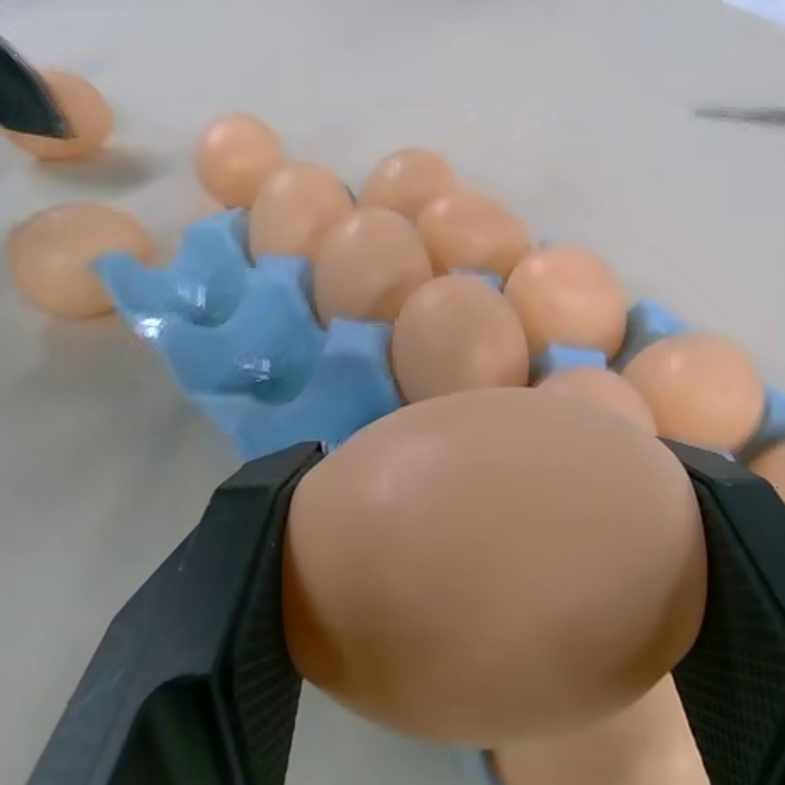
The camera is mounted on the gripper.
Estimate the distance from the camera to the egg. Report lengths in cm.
Roughly 6.8 centimeters
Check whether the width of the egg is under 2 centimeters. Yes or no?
No
